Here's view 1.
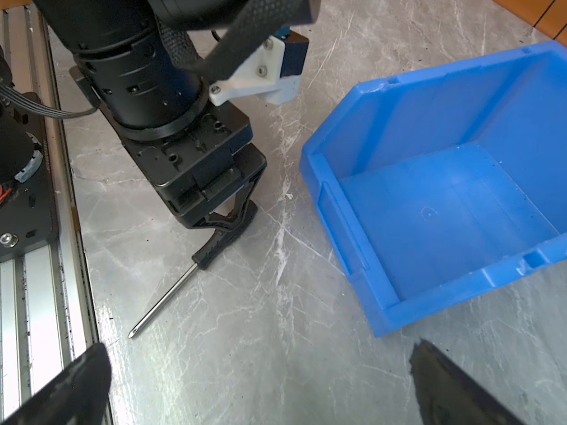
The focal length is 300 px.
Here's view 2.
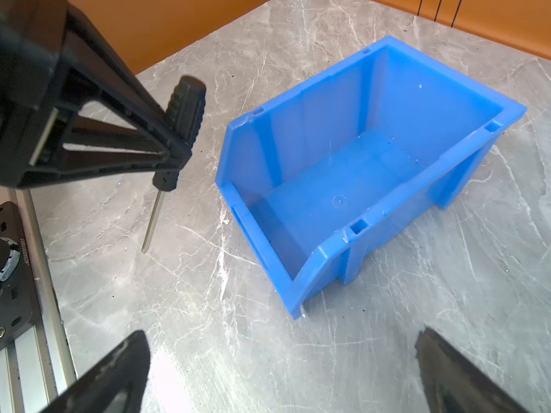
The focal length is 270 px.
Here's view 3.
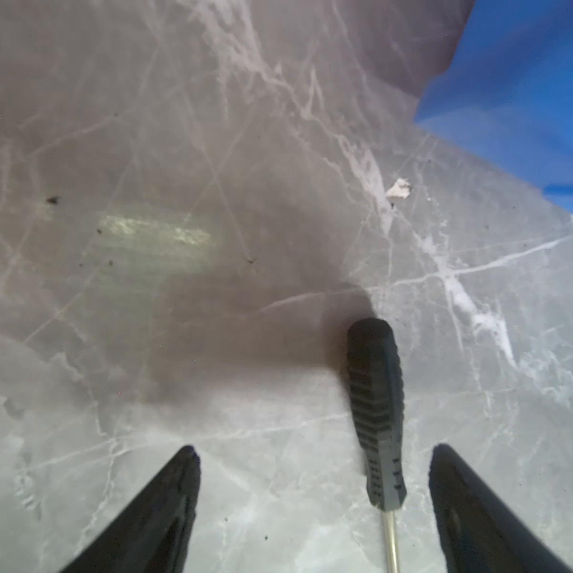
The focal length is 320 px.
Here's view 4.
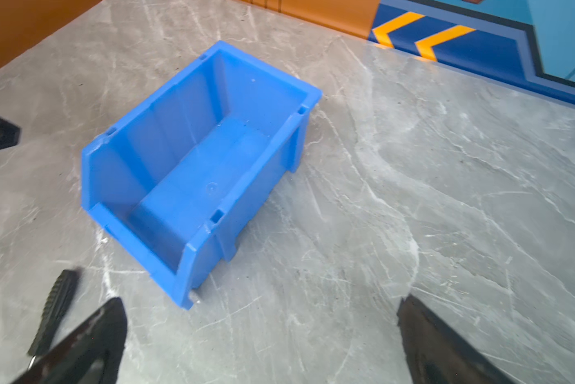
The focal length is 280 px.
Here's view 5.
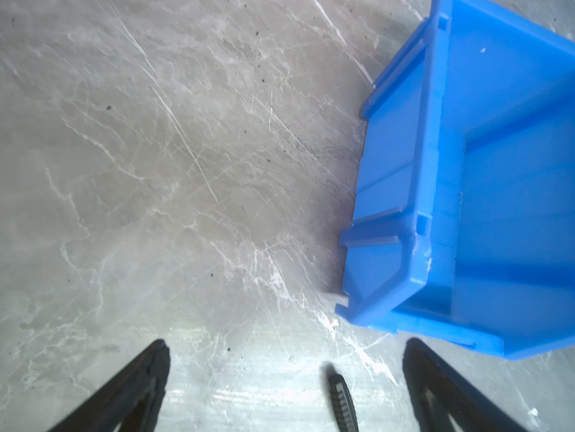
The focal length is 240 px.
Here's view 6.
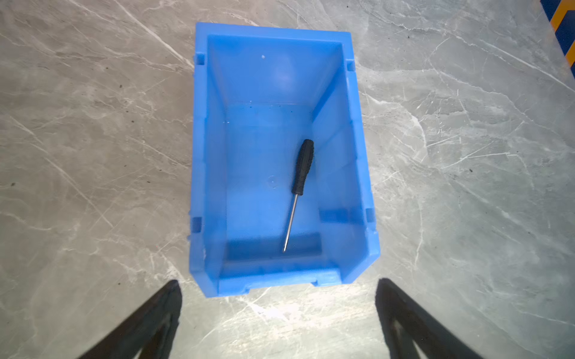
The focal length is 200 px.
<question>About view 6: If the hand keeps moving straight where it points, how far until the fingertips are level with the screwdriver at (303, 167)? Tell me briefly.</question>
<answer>Close to 19.0 centimetres.</answer>
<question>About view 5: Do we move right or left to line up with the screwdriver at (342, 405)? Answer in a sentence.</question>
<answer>Pretty sure it's right.</answer>
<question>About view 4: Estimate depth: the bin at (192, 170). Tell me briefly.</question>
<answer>Close to 37.9 centimetres.</answer>
